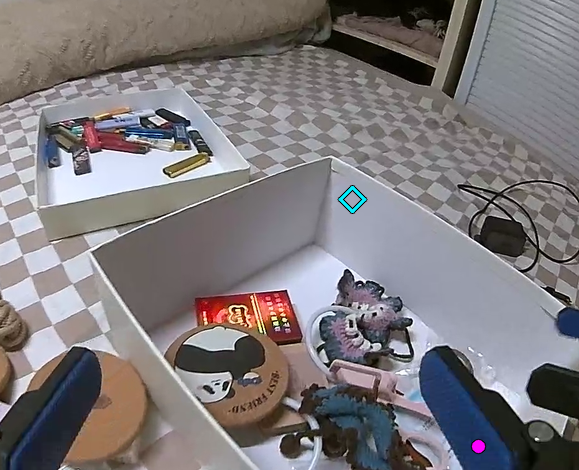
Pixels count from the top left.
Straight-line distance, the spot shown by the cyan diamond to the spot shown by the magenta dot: 33.3cm.
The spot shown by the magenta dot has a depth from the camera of 7.3cm.
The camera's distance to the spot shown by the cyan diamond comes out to 39.4cm.
